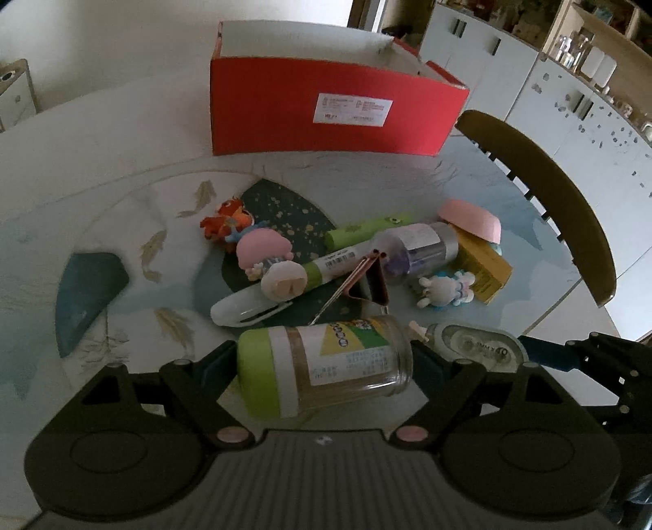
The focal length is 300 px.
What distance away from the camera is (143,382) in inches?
3.25

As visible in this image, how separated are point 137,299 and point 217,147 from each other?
172 millimetres

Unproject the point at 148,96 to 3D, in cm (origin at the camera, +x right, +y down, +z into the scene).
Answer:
(-26.7, -26.9, 35.5)

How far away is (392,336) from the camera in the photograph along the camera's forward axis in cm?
13.0

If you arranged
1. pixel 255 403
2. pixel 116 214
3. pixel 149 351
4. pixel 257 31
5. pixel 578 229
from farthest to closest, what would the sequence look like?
1. pixel 578 229
2. pixel 257 31
3. pixel 116 214
4. pixel 149 351
5. pixel 255 403

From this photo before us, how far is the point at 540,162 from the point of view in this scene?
0.428m

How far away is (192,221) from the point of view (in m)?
0.236

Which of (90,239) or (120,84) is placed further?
(120,84)

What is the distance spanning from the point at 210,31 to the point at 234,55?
0.772m

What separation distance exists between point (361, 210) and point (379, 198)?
3.0 cm

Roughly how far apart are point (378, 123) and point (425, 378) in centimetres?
27.5

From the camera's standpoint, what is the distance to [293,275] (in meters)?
0.175

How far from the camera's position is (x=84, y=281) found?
0.609 ft

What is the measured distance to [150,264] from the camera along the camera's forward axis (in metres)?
0.207

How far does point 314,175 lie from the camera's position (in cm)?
29.4

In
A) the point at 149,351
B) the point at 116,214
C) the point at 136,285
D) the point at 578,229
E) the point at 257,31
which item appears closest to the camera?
the point at 149,351

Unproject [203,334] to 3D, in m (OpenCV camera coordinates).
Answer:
(-0.077, 0.041, 0.186)

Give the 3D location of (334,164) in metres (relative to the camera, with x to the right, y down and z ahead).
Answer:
(0.013, -0.113, 0.310)

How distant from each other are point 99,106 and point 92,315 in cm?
38.0

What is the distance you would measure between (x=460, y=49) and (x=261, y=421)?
8.106 feet

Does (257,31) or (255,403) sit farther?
(257,31)

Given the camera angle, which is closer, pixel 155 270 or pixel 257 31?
pixel 155 270

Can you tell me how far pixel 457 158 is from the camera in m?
0.378
